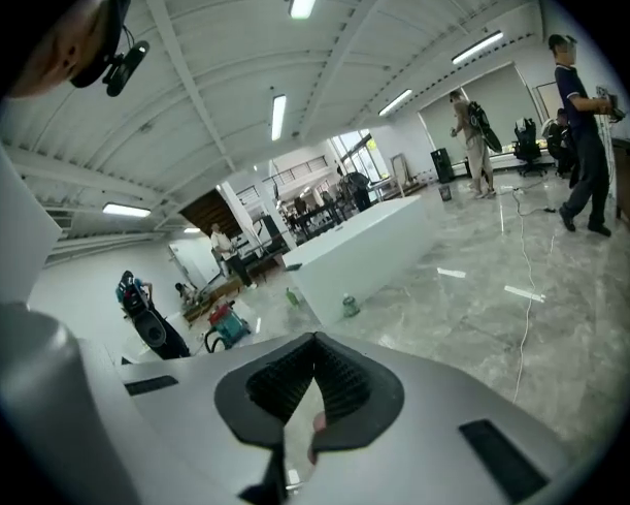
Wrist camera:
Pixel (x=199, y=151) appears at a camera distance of 2.1 meters.
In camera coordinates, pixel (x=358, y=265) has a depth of 1.2 meters.
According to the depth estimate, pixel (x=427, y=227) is 1.4 meters from the camera.
